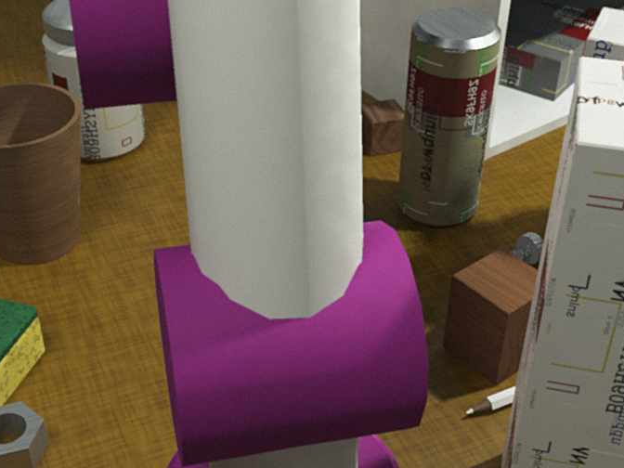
| straight-line distance the can at pixel [447, 115] to the cube at pixel [382, 126] | 116 mm |
| the point at [323, 164] z-depth | 331 mm |
| the cube at pixel [382, 126] vs the block at pixel [490, 314] depth delta | 190 mm |
